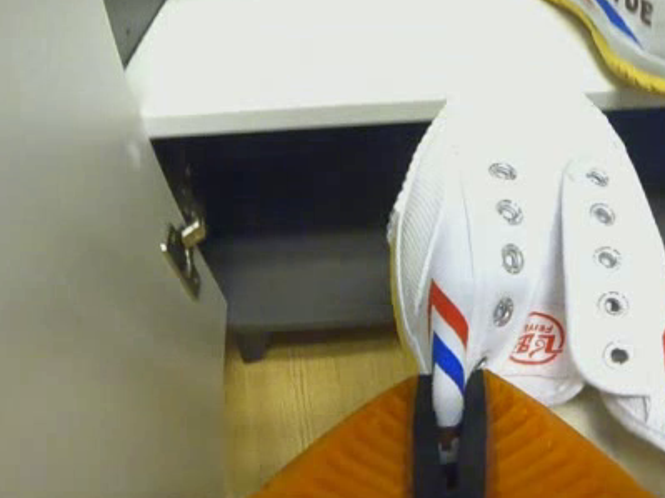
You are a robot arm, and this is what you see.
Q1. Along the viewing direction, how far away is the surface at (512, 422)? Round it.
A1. 5 inches

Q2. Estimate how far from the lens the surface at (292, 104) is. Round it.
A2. 10 inches

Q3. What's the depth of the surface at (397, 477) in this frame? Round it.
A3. 4 inches

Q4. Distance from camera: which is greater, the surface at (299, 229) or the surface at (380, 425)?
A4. The surface at (299, 229)

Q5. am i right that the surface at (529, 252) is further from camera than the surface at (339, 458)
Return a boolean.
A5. True

